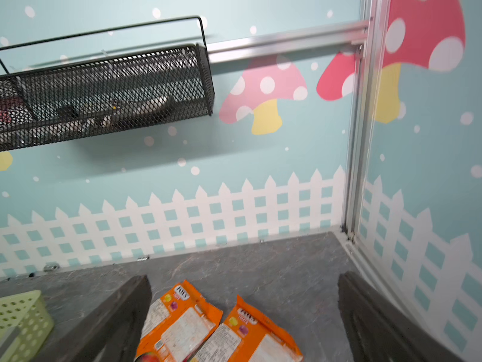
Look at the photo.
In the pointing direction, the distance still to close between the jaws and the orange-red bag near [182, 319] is 15.8cm.
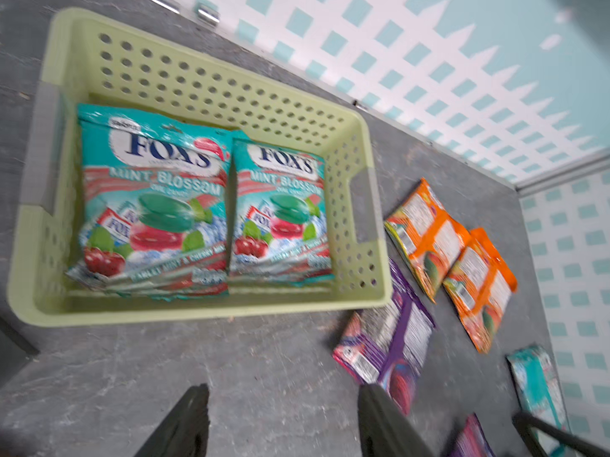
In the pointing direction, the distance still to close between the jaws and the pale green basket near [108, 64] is 21.8cm.
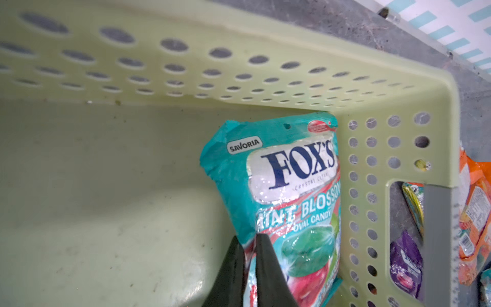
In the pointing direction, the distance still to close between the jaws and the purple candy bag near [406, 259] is 6.0cm.
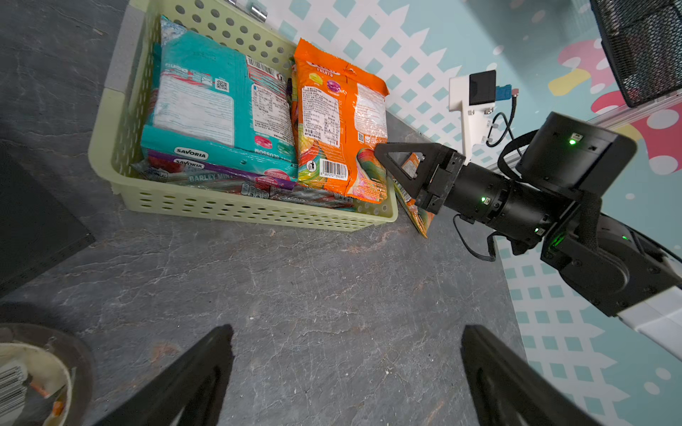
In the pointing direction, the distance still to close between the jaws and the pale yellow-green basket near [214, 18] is 25.8cm.
